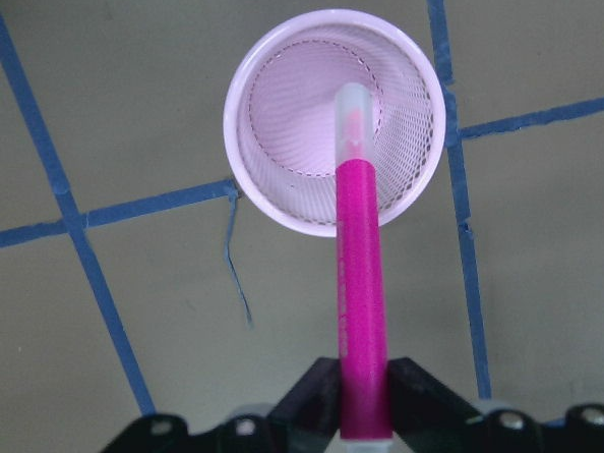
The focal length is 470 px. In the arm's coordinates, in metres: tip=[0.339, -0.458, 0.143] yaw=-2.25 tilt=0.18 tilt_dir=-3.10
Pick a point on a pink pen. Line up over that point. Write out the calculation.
Pink pen: pixel (367, 432)
Spot straight below the gripper: (317, 241)
Offset right in the image ~ -0.002 m
Offset up in the image ~ -0.003 m
Image right, in the arm's axes = (cos(yaw), sin(yaw)) = (cos(-2.25), sin(-2.25)) = (-0.628, -0.778)
Image up, in the arm's axes = (-sin(yaw), cos(yaw)) = (0.778, -0.628)
Move = offset right * image right + offset up * image up = -0.002 * (-0.628, -0.778) + (-0.003) * (0.778, -0.628) = (-0.001, 0.003) m
New position = tip + move = (0.339, -0.458) + (-0.001, 0.003) = (0.338, -0.455) m
Length of the move = sqrt((-0.001)**2 + 0.003**2) = 0.003 m
Lined up before moving (within 0.02 m)? 0.003 < 0.02, so yes
